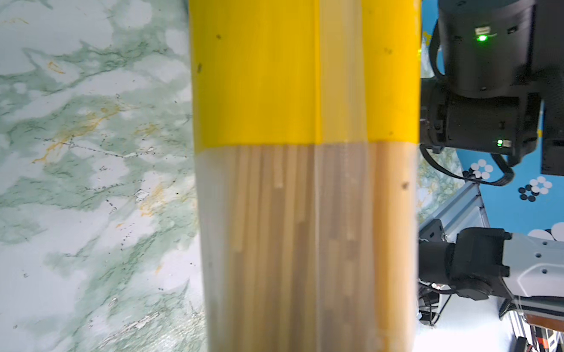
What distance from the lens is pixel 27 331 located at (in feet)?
0.740

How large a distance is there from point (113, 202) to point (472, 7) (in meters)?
0.305

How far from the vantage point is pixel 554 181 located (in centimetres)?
57.4

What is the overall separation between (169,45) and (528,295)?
1.653 ft

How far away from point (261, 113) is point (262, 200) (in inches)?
0.76

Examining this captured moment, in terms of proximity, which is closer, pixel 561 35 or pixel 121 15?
pixel 561 35

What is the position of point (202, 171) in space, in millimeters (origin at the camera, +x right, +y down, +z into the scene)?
(-19, -1, 73)

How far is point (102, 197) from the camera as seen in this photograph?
0.854 ft

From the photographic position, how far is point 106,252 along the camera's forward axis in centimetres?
25.7

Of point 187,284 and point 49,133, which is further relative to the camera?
point 187,284

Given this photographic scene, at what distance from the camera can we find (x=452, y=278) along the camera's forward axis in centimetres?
40.7

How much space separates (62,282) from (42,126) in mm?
117

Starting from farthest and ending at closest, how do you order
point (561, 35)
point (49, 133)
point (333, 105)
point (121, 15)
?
point (121, 15) > point (49, 133) > point (561, 35) > point (333, 105)

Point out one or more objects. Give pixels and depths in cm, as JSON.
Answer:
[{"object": "yellow-topped pasta package", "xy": [306, 191], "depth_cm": 6.7}]

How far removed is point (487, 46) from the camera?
0.168 metres

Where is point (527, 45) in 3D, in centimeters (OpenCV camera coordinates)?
(14.9, -7.4, 16.2)

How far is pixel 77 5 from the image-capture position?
0.873 feet

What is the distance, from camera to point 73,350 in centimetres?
23.8
